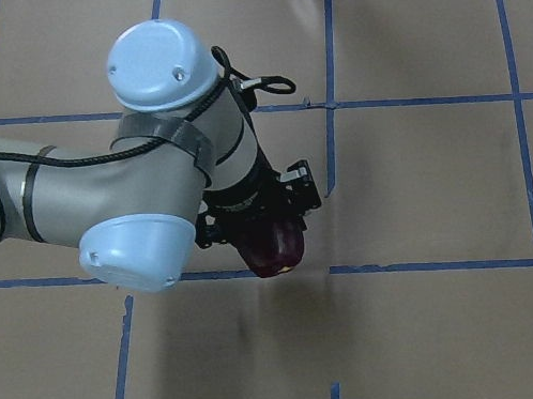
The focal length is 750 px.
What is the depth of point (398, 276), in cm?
87.3
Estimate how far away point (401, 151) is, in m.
0.946
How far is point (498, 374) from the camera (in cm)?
82.4
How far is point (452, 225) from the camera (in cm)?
90.2
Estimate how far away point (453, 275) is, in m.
0.871
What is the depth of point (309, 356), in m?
0.840
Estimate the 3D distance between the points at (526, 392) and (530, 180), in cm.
27.0
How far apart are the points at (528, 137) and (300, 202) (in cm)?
33.8
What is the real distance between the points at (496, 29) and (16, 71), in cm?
66.3
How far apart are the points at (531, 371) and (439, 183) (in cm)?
25.8
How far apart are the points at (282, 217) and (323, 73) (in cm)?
30.5
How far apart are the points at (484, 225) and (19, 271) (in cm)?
56.5
